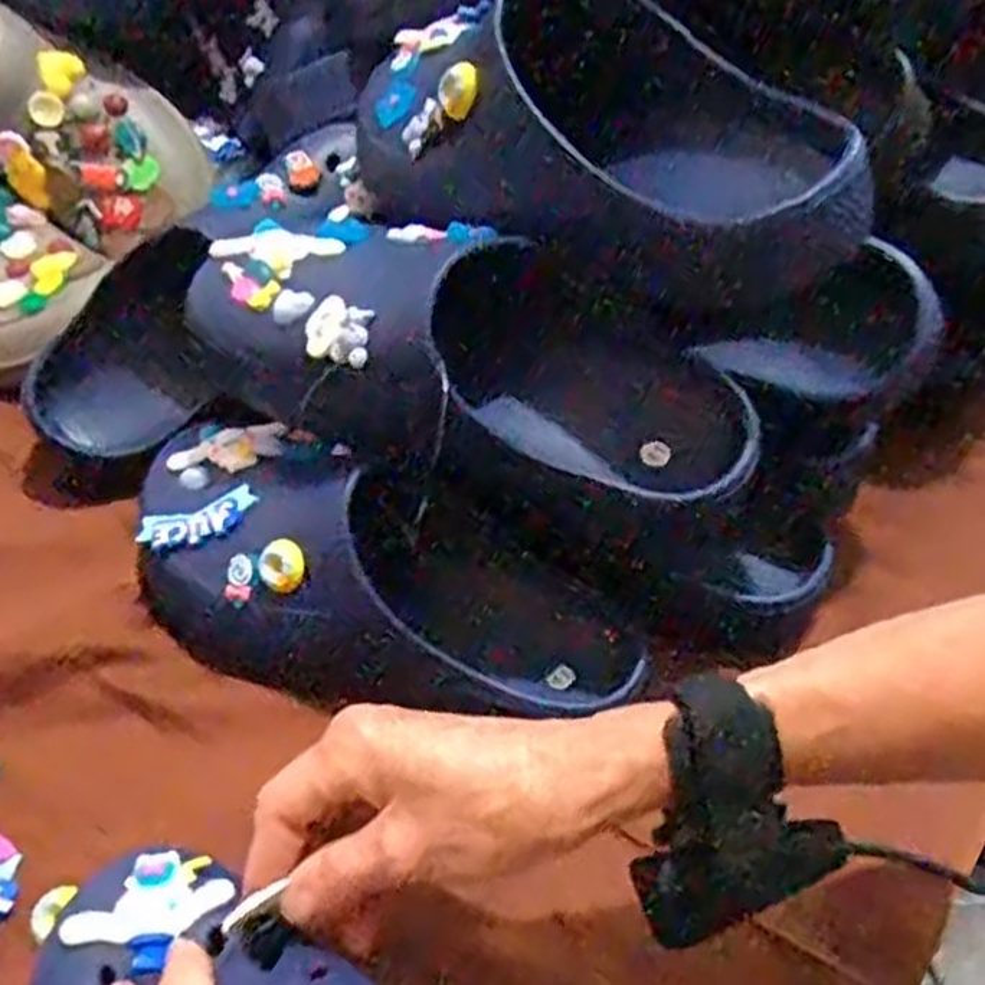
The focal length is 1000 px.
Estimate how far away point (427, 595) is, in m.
0.424
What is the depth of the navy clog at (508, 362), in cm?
45.9
